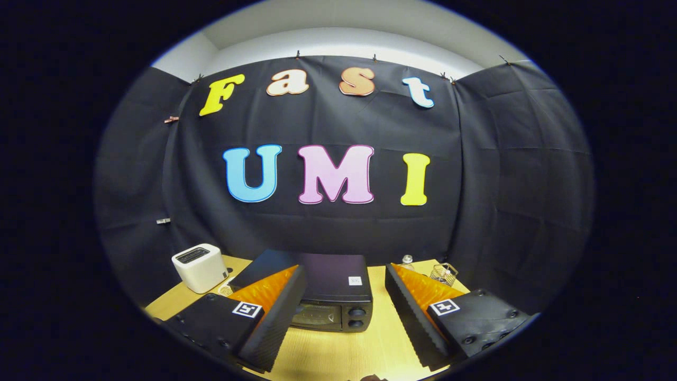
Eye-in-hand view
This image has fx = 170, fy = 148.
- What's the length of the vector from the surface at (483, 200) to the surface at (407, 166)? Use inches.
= 21.7
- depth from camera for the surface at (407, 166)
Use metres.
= 0.881
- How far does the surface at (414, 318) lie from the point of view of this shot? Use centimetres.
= 6.5
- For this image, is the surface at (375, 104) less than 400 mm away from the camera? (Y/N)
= N
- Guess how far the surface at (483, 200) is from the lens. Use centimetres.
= 79.6
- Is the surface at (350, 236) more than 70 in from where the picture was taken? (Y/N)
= N
